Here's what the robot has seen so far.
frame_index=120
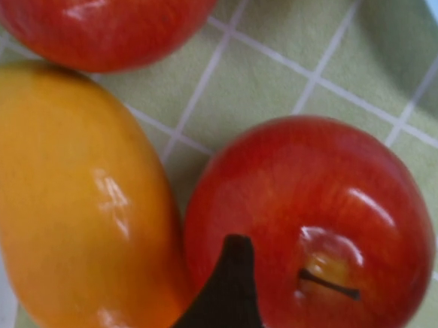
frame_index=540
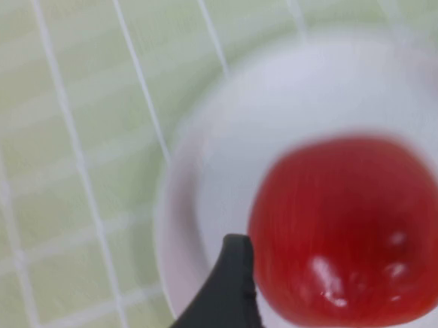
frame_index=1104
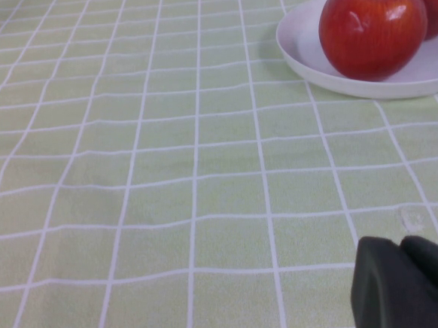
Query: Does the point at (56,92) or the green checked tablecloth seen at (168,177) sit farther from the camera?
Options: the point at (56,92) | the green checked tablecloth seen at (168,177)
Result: the point at (56,92)
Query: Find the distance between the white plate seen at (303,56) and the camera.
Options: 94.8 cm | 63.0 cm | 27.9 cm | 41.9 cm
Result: 41.9 cm
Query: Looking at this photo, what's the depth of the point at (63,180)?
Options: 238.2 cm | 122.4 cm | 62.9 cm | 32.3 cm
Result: 32.3 cm
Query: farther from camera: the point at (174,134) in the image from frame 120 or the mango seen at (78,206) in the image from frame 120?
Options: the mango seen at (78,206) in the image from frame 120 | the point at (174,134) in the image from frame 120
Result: the point at (174,134) in the image from frame 120
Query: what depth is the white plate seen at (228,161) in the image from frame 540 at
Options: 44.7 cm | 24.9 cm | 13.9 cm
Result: 24.9 cm
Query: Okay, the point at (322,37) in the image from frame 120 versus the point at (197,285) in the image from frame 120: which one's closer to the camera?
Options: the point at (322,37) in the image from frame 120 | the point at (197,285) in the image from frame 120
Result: the point at (197,285) in the image from frame 120
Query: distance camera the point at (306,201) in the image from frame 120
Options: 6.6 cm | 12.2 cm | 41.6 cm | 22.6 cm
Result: 12.2 cm
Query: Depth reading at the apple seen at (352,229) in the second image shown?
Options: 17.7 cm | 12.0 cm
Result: 17.7 cm
